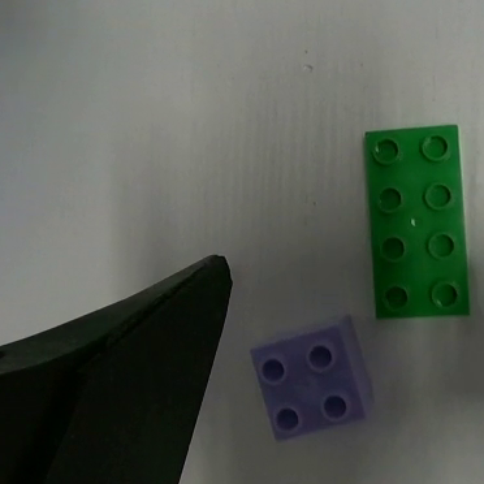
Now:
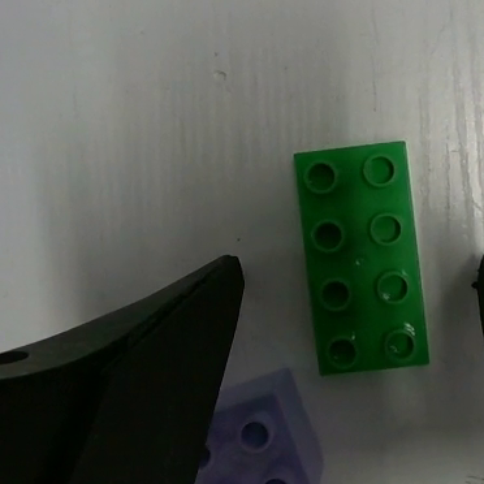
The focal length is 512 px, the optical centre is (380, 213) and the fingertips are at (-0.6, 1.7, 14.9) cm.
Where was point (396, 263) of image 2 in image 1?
[445, 225]
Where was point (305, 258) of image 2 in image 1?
[369, 216]
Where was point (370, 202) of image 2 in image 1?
[426, 173]
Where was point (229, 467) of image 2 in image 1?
[299, 382]
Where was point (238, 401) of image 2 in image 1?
[308, 329]
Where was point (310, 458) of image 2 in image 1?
[362, 383]
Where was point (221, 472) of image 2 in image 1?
[292, 386]
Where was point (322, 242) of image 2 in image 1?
[384, 204]
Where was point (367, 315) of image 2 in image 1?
[418, 267]
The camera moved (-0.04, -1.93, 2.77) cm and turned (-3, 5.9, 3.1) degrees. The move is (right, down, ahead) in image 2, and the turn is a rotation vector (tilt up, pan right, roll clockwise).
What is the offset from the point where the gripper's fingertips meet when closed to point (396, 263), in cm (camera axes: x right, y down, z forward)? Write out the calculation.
Same point in image 1: (445, 225)
Lens distortion: small
Corrected for the turn = (445, 225) rotated by (3, -5.9, -3.1) degrees = (392, 196)
Disparity in y = 196 - 263 = -67 px
Pixels from centre = 196 - 213 = -17 px
Depth = (focal length · move down - pixels from centre · move ahead) / disparity = (512 · (-1.93) - (-17) · 2.77) / (-67) = (-988.16 - (-47.09)) / (-67) = -941.07 / (-67) = 14.0 cm
Right of the camera = (x - centre x) · depth / focal length = (396 - 380) · 14.0 / 512 = 0.4 cm
Down from the camera = (y - centre y) · depth / focal length = (263 - 213) · 14.0 / 512 = 1.4 cm
Offset = (right, down, depth) - fingertips = (0.4, 1.4, 14.0) - (-0.6, 1.7, 14.9) = (1.0, -0.3, -0.9) cm
Between the fingers? yes
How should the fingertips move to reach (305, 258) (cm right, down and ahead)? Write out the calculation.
Same point in image 1: (369, 216)
Lens distortion: small
Corrected for the turn = (369, 216) rotated by (3, -5.9, -3.1) degrees = (315, 191)
Disparity in y = 191 - 258 = -67 px
Pixels from centre = 191 - 213 = -22 px
Depth = (focal length · move down - pixels from centre · move ahead) / disparity = (512 · (-1.93) - (-22) · 2.77) / (-67) = (-988.16 - (-60.94)) / (-67) = -927.22 / (-67) = 13.8 cm
Right of the camera = (x - centre x) · depth / focal length = (305 - 380) · 13.8 / 512 = -2.0 cm
Down from the camera = (y - centre y) · depth / focal length = (258 - 213) · 13.8 / 512 = 1.2 cm
Offset = (right, down, depth) - fingertips = (-2.0, 1.2, 13.8) - (-0.6, 1.7, 14.9) = (-1.4, -0.5, -1.1) cm
Between the fingers? maybe
